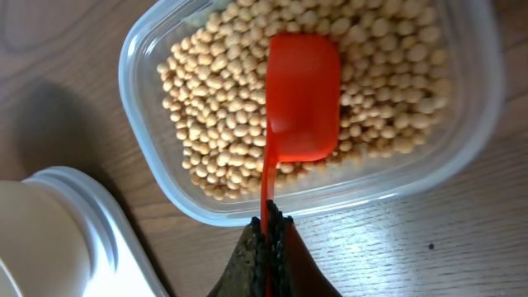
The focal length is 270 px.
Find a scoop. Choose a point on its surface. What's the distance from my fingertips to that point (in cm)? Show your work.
Where the fingertips would meet: pixel (260, 245), depth ≈ 9.5 cm
Scoop: pixel (303, 77), depth ≈ 11.0 cm
Forward = object depth − fingertip depth = 11.0 − 9.5 = 1.5 cm
Right of the fingertips ≈ 1.7 cm
Down from the fingertips ≈ -6.4 cm
Straight-line distance = √(forward² + right² + down²) = √(1.5² + 1.7² + (-6.4)²) = 6.8 cm
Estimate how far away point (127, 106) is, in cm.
14.4
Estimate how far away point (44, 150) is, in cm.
30.4
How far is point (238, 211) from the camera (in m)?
0.143
